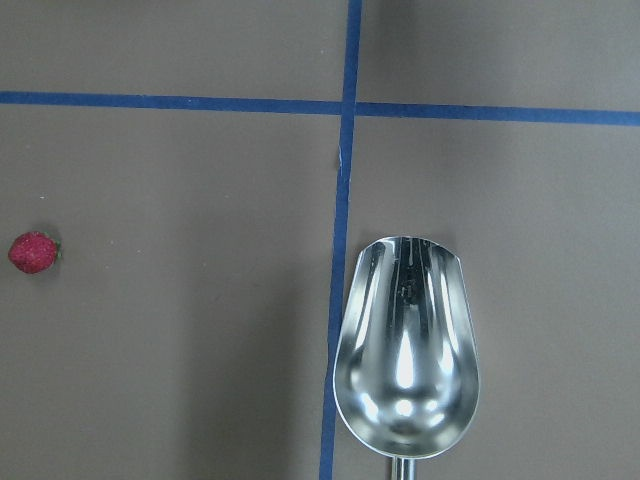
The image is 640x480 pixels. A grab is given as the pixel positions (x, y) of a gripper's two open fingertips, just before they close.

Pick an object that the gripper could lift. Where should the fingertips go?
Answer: [[27, 205], [56, 298]]

